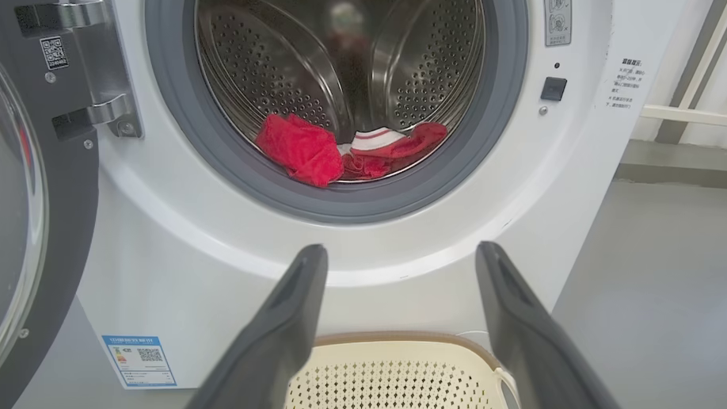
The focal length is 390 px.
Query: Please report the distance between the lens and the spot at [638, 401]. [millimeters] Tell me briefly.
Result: Looks like 579 mm.
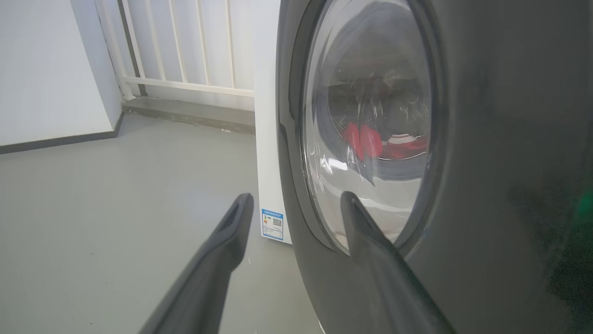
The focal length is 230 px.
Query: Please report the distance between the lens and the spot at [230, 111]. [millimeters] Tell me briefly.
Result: Looks like 1336 mm.
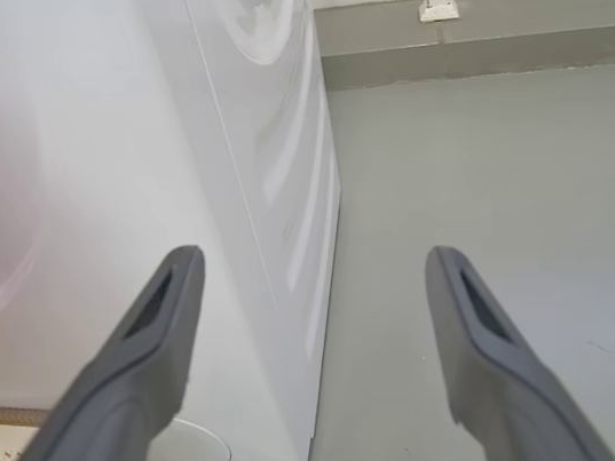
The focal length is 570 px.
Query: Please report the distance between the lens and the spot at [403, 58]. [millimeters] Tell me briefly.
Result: Looks like 1042 mm.
